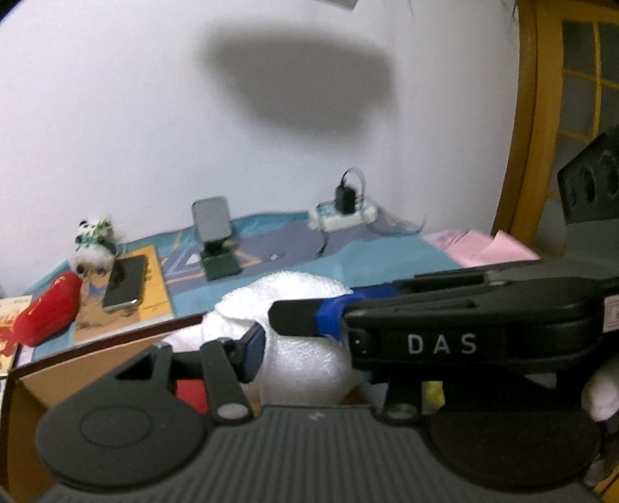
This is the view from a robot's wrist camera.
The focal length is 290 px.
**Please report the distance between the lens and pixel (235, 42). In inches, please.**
17.1 inches.

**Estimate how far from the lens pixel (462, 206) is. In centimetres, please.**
105.9 centimetres.

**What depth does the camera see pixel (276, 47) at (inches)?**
18.8 inches.

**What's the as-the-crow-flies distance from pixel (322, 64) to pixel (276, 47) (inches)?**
4.6 inches.

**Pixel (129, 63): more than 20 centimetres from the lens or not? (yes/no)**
Yes.

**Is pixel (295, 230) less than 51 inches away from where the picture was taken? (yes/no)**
Yes.

